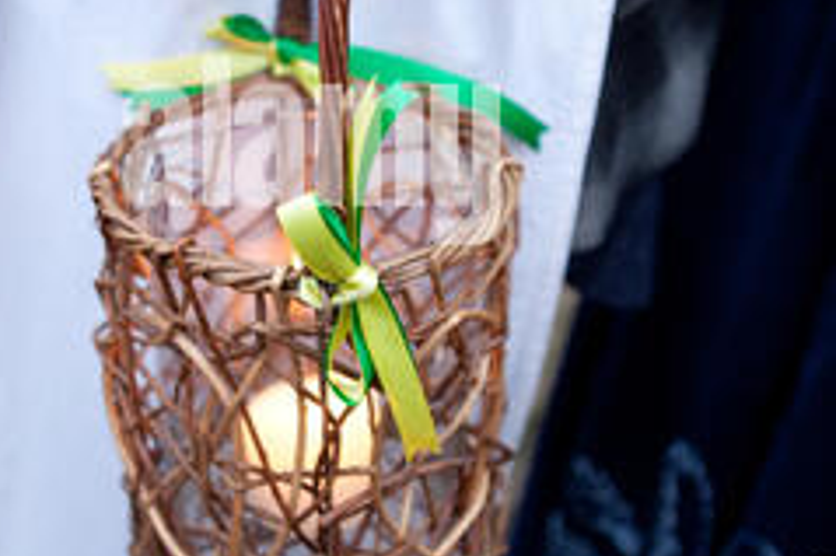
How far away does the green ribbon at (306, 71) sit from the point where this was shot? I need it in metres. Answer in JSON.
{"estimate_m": 1.084}
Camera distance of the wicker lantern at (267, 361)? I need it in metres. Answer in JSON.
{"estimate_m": 0.991}
